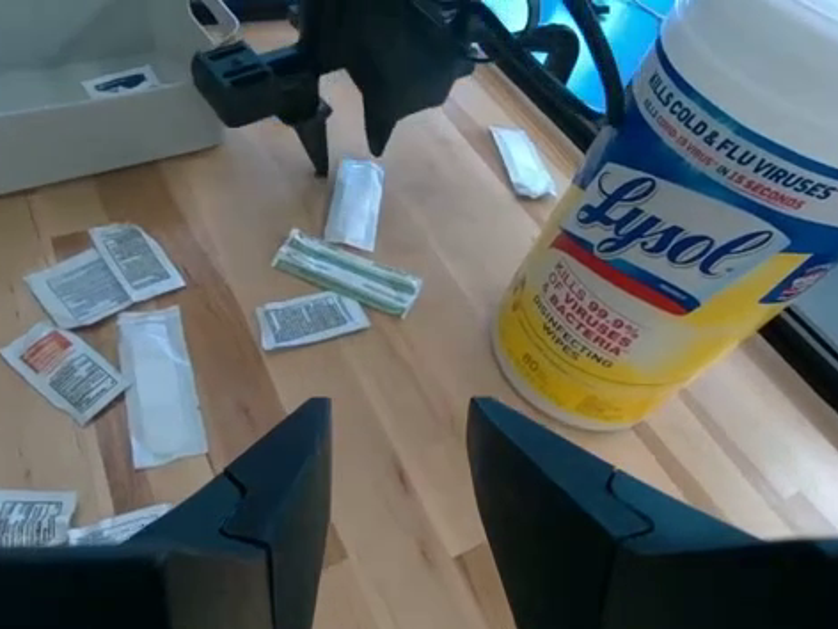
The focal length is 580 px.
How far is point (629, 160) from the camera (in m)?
0.22
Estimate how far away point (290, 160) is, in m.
0.41
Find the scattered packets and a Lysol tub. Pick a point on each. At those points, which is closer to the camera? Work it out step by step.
Scattered packets: at (84, 288), depth ≈ 31.5 cm
Lysol tub: at (671, 212), depth ≈ 20.8 cm
Compare the depths: 20.8 < 31.5
Closer to the camera: Lysol tub
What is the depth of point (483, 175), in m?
0.44
